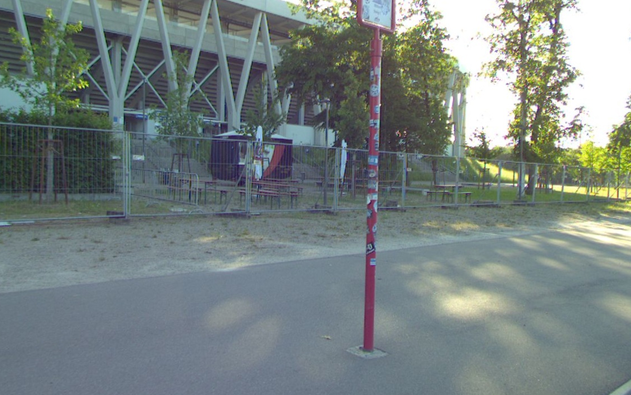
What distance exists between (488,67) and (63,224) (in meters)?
28.6

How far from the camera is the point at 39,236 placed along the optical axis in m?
9.26

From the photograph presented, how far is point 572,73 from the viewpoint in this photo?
33.9 m

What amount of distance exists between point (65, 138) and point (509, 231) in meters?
13.2

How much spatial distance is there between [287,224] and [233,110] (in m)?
56.2

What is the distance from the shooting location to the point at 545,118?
35949mm

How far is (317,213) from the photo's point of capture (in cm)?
1634

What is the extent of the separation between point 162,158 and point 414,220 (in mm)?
38767

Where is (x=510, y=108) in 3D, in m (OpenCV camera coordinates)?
(13.41, -5.97, 40.54)

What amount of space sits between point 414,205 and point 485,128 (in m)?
28.9

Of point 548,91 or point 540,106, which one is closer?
point 548,91

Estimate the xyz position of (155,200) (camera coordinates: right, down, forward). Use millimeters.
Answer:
(-5299, 102, 18008)

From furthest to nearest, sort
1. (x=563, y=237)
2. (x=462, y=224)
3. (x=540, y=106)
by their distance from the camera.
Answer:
1. (x=540, y=106)
2. (x=462, y=224)
3. (x=563, y=237)

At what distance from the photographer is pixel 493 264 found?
9.13 meters

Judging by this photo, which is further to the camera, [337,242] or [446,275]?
[337,242]

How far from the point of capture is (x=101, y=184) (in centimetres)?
1776

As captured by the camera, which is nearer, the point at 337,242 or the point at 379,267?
the point at 379,267

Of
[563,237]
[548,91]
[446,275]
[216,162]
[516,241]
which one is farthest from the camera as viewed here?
[548,91]

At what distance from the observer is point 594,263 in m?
9.71

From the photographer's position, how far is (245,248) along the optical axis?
9.17 metres

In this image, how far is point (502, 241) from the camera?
12199 millimetres

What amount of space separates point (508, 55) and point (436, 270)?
28.0 m

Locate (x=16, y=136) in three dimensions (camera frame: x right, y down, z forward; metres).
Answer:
(-8.85, -1.74, 15.66)
